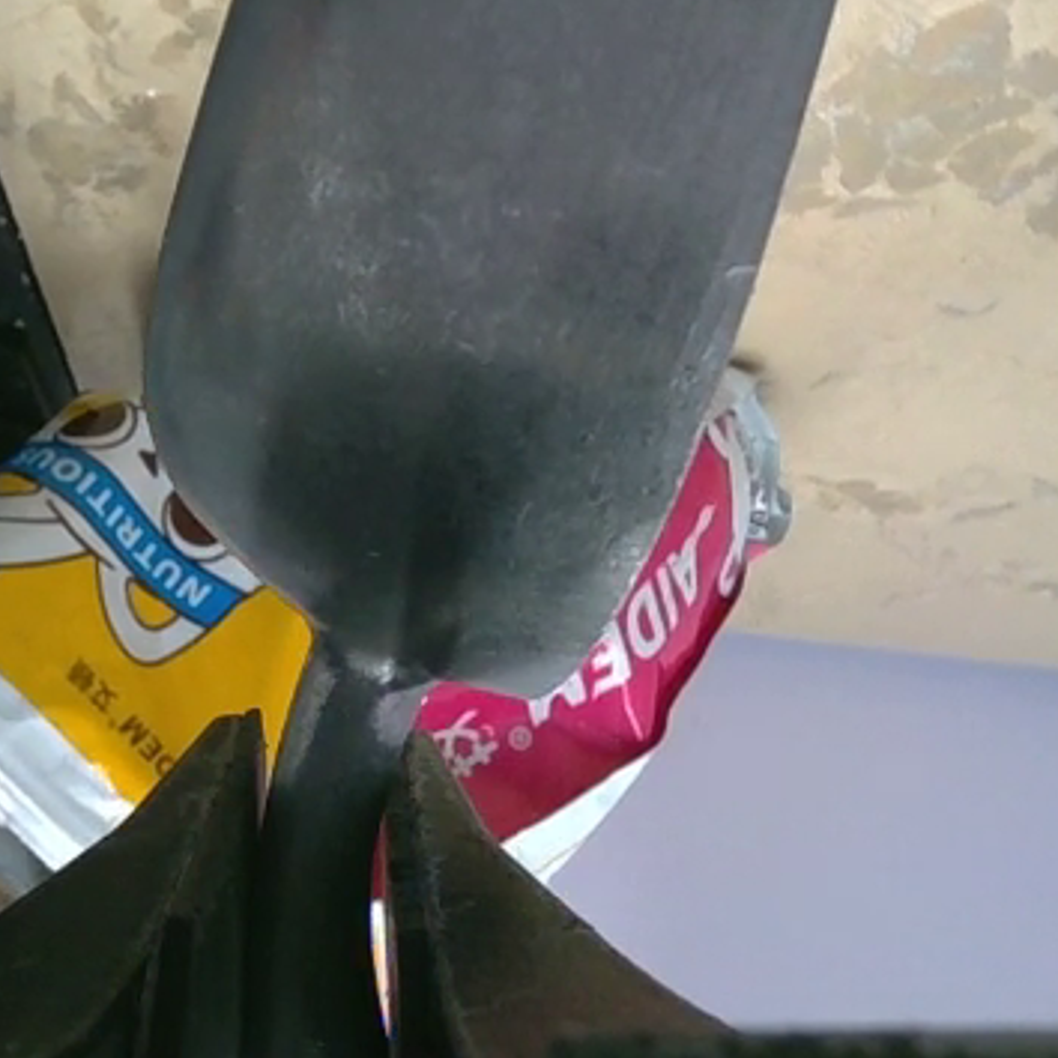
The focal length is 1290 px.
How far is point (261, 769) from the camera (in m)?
0.125
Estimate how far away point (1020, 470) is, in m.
0.584
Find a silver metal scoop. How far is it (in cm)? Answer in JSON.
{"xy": [500, 112], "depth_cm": 9.8}
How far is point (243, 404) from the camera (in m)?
0.108
